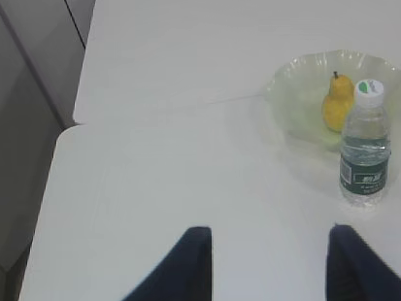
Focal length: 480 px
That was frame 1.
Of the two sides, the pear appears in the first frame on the right.
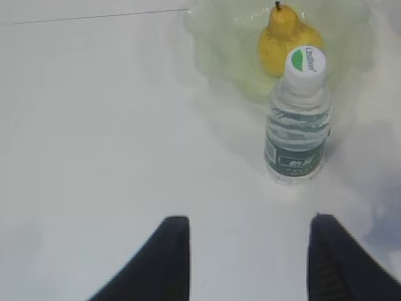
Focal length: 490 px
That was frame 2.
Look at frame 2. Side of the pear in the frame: right.
